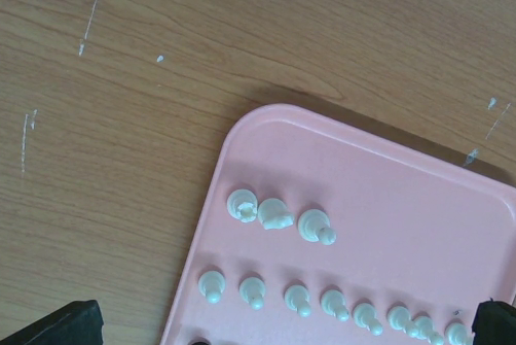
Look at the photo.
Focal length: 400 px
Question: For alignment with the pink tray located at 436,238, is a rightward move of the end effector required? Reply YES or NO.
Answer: YES

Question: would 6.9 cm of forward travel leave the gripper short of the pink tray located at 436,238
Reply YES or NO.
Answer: YES

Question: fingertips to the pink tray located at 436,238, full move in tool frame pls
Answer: 10.0 cm right, 7.6 cm down and 15.6 cm forward

